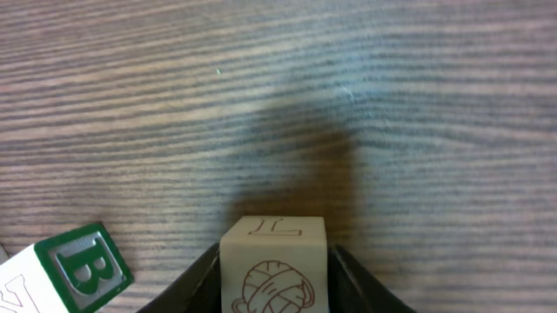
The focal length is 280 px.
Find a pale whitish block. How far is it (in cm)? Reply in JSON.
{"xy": [273, 246], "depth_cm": 7.8}
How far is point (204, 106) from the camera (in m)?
0.111
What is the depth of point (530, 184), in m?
0.096
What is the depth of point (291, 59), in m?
0.106
